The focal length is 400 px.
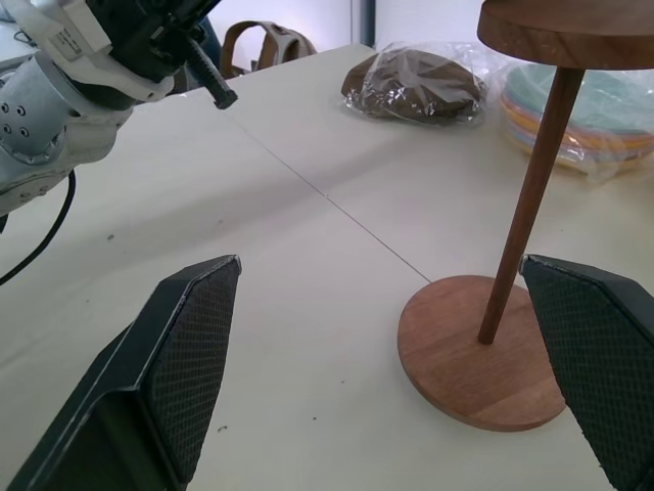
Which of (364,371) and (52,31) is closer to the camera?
(52,31)

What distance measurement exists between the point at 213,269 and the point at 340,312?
0.299m

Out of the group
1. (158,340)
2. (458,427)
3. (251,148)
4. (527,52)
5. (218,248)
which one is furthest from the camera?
(251,148)

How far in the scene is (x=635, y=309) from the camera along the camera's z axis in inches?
2.66

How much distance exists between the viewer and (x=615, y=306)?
69 millimetres

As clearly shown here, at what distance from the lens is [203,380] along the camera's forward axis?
0.076 m

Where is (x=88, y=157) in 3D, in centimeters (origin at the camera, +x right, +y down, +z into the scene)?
(-16.0, -6.1, 27.4)

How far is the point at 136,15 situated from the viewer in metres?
0.218

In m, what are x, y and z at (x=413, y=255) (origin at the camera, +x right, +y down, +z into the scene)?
(0.097, 0.010, 0.428)

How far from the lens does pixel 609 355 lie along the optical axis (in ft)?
0.230

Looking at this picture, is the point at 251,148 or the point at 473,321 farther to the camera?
the point at 251,148

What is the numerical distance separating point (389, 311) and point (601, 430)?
0.303 metres

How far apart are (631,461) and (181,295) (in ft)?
0.266

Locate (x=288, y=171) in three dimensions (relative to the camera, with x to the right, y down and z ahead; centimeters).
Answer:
(-4.5, -10.2, 55.3)

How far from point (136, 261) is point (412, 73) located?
0.497m

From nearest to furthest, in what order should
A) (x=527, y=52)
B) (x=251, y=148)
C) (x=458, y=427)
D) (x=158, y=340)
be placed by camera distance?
(x=158, y=340)
(x=527, y=52)
(x=458, y=427)
(x=251, y=148)

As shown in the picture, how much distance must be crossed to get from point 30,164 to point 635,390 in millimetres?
311

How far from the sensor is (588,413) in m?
0.076

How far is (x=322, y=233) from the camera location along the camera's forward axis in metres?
0.459

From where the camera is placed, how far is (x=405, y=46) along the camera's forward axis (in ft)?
2.164

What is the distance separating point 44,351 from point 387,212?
1.230 feet

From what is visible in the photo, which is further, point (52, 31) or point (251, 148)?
point (251, 148)

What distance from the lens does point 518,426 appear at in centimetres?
28.4
